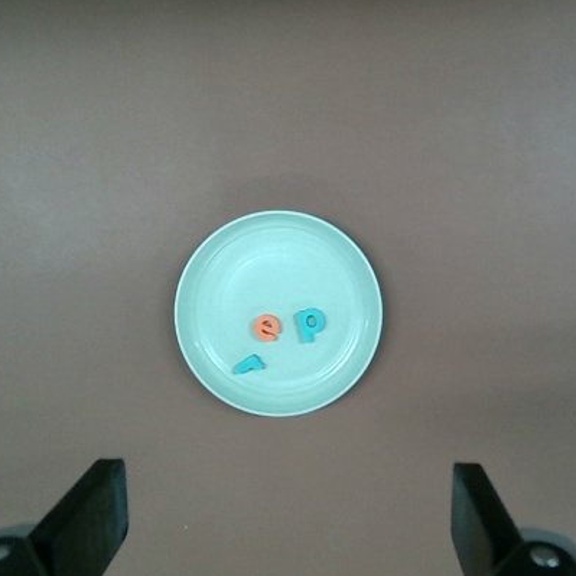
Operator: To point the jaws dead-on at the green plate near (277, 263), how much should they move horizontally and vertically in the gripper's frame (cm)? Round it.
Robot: 4 centimetres to the left, 2 centimetres up.
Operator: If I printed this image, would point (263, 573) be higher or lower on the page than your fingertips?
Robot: Lower.
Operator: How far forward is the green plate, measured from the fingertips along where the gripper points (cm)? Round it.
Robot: 39 centimetres.
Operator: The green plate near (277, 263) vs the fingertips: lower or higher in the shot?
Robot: Higher.
